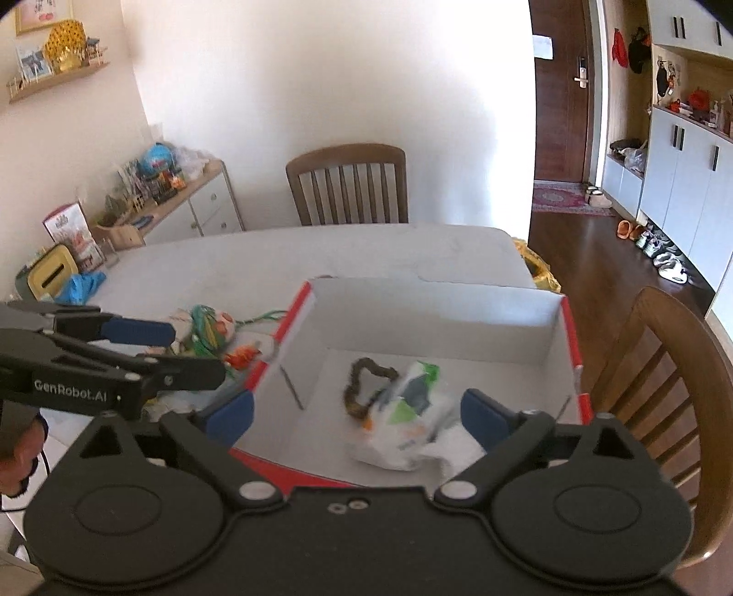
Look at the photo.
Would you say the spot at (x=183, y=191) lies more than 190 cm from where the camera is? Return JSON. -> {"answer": false}
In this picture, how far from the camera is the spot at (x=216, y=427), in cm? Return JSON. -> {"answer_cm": 9.5}
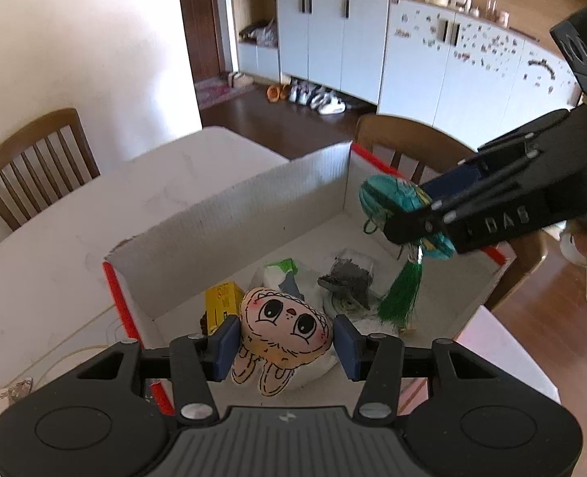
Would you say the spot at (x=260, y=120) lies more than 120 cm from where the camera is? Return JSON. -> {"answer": true}
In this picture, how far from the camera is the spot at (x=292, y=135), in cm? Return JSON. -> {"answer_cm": 197.3}
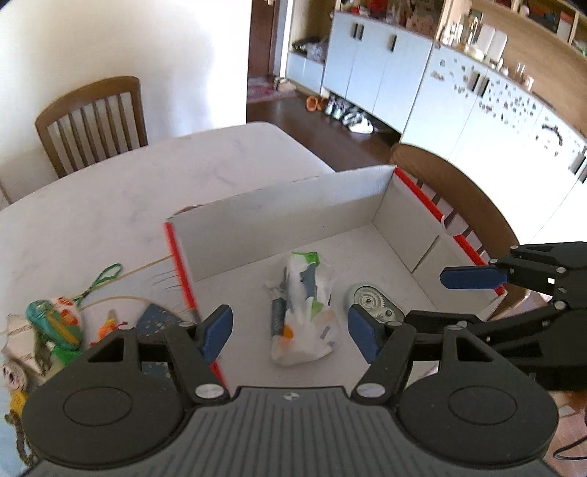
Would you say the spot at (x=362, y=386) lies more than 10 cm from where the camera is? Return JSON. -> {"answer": false}
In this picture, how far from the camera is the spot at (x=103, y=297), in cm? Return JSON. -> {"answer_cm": 28.1}
